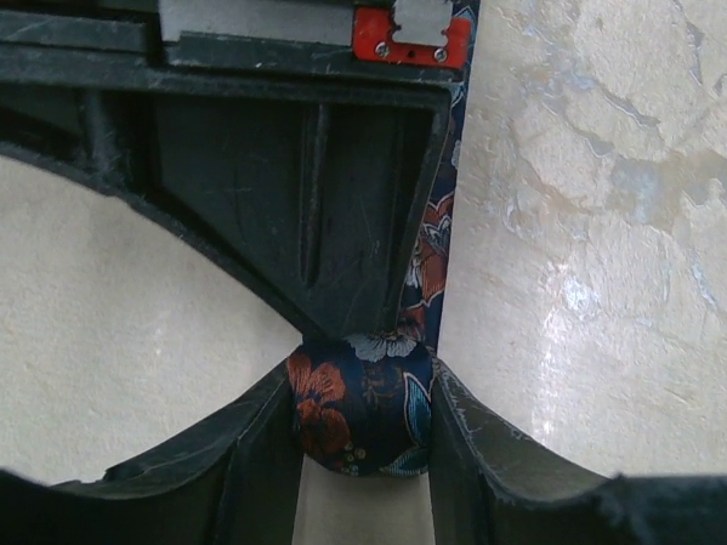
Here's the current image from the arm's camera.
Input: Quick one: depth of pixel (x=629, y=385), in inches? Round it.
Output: 6
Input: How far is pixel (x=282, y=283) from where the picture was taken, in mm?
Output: 125
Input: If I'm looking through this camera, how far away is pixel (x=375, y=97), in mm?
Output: 92
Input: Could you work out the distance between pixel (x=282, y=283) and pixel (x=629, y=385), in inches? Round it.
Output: 4
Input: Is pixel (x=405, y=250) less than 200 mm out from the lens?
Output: yes
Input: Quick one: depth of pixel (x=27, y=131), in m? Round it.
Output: 0.09
